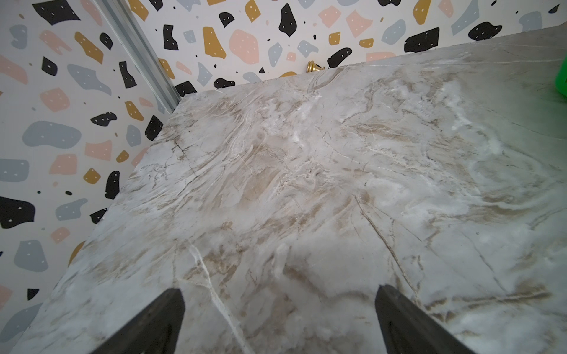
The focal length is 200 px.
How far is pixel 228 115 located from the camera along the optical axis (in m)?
0.363

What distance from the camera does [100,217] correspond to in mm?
298

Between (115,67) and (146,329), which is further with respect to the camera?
(115,67)

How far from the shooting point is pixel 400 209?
0.611 feet

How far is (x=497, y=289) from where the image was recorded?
137 millimetres

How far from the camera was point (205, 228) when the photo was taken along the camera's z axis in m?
0.217

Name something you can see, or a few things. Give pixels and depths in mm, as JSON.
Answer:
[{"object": "bare table", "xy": [306, 168], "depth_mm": 241}, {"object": "little gold knob", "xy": [313, 66], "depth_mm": 401}]

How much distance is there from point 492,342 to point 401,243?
0.070m

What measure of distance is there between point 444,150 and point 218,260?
0.859 ft

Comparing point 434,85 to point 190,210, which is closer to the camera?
point 190,210

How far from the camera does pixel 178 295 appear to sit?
0.090 metres

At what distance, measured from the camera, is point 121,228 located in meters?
0.244

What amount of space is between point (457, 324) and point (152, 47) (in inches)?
21.88

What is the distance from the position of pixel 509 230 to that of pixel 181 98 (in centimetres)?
55.3

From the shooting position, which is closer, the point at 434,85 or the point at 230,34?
the point at 434,85

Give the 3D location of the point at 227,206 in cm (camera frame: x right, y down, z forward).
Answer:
(-6.1, 2.6, 23.1)

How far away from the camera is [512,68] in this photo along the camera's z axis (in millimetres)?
279

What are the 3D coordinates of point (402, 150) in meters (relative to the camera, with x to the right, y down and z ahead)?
(0.141, -0.034, 0.229)
